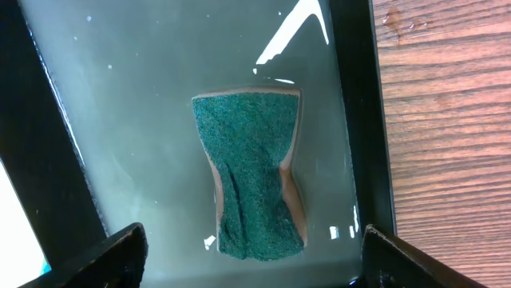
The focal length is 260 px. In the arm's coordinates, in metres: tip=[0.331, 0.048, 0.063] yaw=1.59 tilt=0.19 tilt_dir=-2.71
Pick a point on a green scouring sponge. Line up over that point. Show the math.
Green scouring sponge: pixel (245, 117)
Going straight down, the gripper lands at: (259, 190)
Offset right in the image ~ -0.007 m
Offset up in the image ~ 0.038 m
Image right, in the arm's axes = (cos(yaw), sin(yaw)) = (cos(1.59), sin(1.59)) = (-0.019, 1.000)
Image up, in the arm's axes = (-sin(yaw), cos(yaw)) = (-1.000, -0.019)
Move = offset right * image right + offset up * image up = -0.007 * (-0.019, 1.000) + 0.038 * (-1.000, -0.019) = (-0.038, -0.008) m
New position = tip + move = (0.331, 0.048) + (-0.038, -0.008) = (0.293, 0.040) m
Distance to move = sqrt((-0.038)**2 + (-0.008)**2) = 0.039 m
Already lined up (within 0.02 m)? 0.039 >= 0.02, so no
